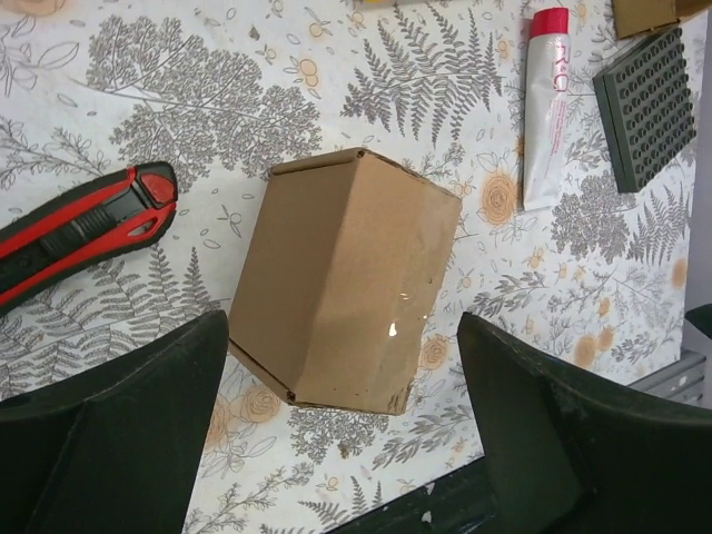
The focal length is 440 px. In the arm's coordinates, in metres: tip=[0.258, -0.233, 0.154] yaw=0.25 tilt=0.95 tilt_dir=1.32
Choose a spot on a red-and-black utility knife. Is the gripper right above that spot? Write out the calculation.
Red-and-black utility knife: at (117, 214)
Where the gripper would land: (224, 285)
Error right in the image: about -0.058 m
Error up in the image: about 0.042 m
Image right, in the arm's axes = (cos(yaw), sin(yaw)) = (cos(0.25), sin(0.25)) = (0.969, 0.247)
Image up, in the arm's axes = (-sin(yaw), cos(yaw)) = (-0.247, 0.969)
Move = error right * image right + error up * image up = -0.058 * (0.969, 0.247) + 0.042 * (-0.247, 0.969) = (-0.067, 0.026) m
New position = tip + move = (0.258, -0.233) + (-0.067, 0.026) = (0.191, -0.207) m
Distance to move = sqrt((-0.067)^2 + 0.026^2) = 0.072 m
Lined up (within 0.02 m)? 0.072 >= 0.02, so no
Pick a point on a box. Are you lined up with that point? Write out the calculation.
Box: at (352, 244)
Where the gripper would land: (224, 285)
Error right in the image: about 0.021 m
Error up in the image: about 0.027 m
Image right, in the arm's axes = (cos(yaw), sin(yaw)) = (cos(0.25), sin(0.25)) = (0.969, 0.247)
Image up, in the arm's axes = (-sin(yaw), cos(yaw)) = (-0.247, 0.969)
Move = error right * image right + error up * image up = 0.021 * (0.969, 0.247) + 0.027 * (-0.247, 0.969) = (0.014, 0.031) m
New position = tip + move = (0.258, -0.233) + (0.014, 0.031) = (0.272, -0.202) m
Distance to move = sqrt(0.014^2 + 0.031^2) = 0.034 m
Lined up (within 0.02 m)? 0.034 >= 0.02, so no
